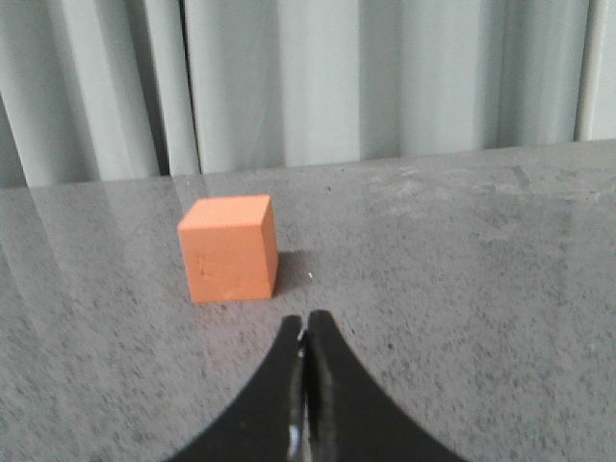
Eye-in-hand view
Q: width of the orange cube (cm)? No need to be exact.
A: 7 centimeters
